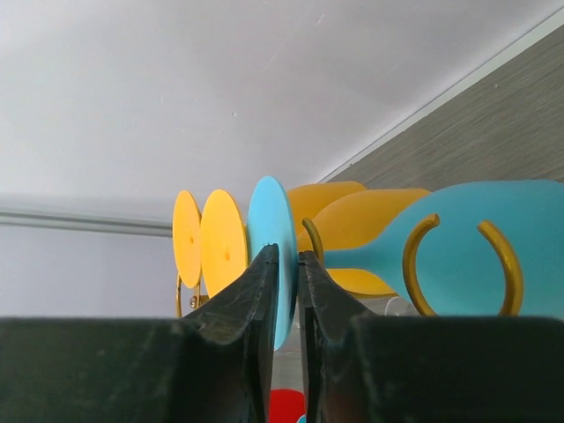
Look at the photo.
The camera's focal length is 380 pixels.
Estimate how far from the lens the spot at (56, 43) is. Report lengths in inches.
16.4 inches.
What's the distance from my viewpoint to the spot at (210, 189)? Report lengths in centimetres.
78.3 centimetres.
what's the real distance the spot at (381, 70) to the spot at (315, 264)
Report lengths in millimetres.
441 millimetres.
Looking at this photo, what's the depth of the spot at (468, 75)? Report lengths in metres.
0.490 metres.
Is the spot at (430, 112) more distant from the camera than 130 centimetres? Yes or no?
No.
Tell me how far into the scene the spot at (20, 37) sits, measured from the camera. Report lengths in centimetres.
40.6 centimetres.
